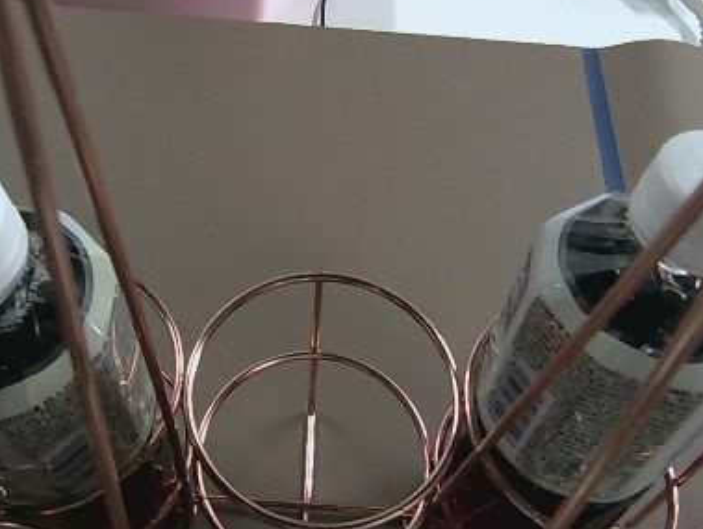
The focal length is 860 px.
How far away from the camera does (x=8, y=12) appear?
9.0 centimetres

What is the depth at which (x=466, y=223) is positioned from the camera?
45.6cm

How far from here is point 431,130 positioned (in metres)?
0.491

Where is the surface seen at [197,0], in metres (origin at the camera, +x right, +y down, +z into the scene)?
(-0.116, -0.199, 0.636)

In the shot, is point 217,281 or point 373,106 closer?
point 217,281

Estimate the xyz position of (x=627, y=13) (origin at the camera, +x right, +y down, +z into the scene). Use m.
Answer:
(0.229, -0.208, 0.723)

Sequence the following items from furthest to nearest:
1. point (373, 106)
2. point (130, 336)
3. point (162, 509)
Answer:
point (373, 106) → point (162, 509) → point (130, 336)

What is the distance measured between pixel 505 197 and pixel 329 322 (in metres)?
0.124

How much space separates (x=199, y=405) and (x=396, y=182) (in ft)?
0.534

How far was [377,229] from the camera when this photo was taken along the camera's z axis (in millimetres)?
450

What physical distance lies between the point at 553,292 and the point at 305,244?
0.230m

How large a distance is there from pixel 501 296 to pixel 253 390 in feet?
0.431

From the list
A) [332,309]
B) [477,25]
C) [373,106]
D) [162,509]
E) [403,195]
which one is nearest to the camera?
[162,509]

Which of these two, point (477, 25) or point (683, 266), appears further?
point (477, 25)

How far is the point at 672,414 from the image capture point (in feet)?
0.730

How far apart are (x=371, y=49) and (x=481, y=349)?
0.290 meters

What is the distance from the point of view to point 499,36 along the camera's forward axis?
69.7cm

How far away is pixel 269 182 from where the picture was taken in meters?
0.461

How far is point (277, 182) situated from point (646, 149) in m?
0.210

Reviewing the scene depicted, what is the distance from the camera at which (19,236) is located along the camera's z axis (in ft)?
0.600

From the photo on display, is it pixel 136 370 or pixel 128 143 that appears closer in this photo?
pixel 136 370

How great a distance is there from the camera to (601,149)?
494 millimetres

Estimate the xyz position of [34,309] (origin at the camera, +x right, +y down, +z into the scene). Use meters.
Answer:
(-0.073, 0.010, 0.196)
